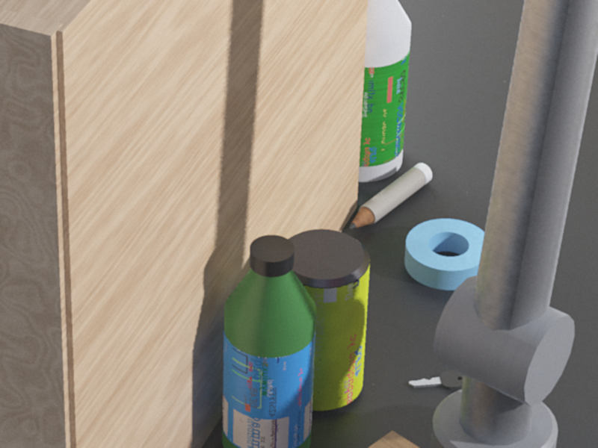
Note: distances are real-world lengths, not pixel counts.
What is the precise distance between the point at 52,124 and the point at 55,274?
10.6 centimetres

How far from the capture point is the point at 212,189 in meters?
1.63

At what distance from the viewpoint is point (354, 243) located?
5.728ft

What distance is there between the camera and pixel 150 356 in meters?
1.60

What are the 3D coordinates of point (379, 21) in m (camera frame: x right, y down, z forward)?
(0.063, -0.158, 1.933)

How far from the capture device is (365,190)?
2004mm

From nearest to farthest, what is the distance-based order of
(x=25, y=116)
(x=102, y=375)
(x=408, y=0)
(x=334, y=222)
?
(x=25, y=116) → (x=102, y=375) → (x=334, y=222) → (x=408, y=0)

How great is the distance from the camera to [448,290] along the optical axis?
6.241ft

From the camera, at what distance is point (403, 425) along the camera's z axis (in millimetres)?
1776

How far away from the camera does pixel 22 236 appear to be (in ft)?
4.65

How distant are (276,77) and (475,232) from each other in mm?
296

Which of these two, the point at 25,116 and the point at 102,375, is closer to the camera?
the point at 25,116

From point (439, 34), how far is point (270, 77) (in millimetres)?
529

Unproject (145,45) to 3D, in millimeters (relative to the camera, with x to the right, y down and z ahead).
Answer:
(-90, -105, 1451)

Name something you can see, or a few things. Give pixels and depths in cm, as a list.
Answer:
- key (442,381): 181.2 cm

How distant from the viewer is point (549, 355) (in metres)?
1.66

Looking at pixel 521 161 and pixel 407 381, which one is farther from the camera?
pixel 407 381

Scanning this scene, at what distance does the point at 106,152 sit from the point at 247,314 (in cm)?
26.3
